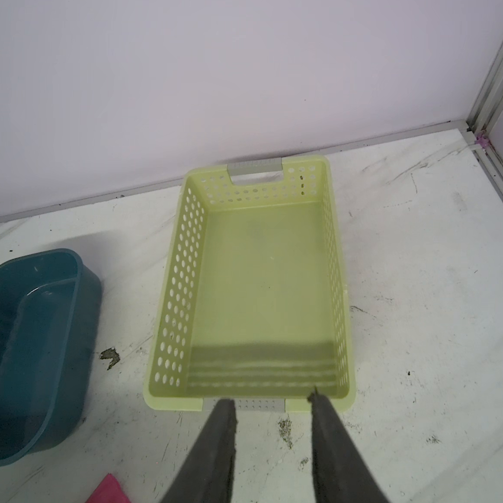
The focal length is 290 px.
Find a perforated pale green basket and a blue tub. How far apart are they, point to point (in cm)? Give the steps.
Perforated pale green basket: pixel (252, 342), depth ≈ 37.9 cm
Blue tub: pixel (7, 407), depth ≈ 39.1 cm
Offset in the image plane ≈ 34.0 cm
Depth offset = 39.1 − 37.9 = 1.2 cm
Straight-line distance = √(offset in the image plane² + depth offset²) = √(34.0² + 1.2²) = 34.0 cm
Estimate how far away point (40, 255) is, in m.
0.425
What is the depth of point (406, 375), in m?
0.337
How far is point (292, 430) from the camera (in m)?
0.330
